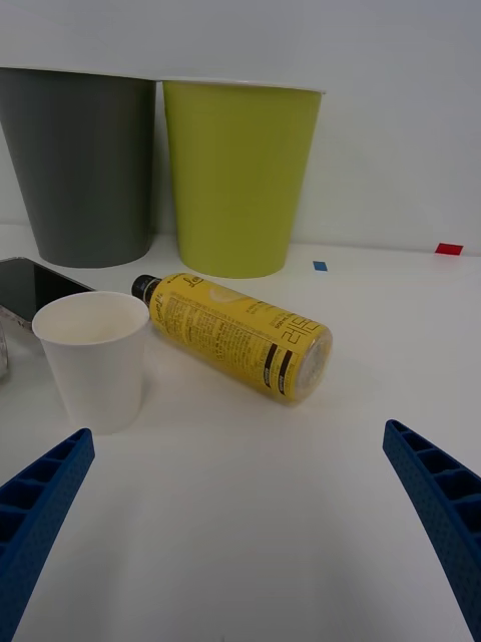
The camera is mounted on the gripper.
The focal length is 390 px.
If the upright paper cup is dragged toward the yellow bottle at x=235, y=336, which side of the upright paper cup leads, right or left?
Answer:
right
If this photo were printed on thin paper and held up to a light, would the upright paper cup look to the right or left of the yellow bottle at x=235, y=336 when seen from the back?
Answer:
right
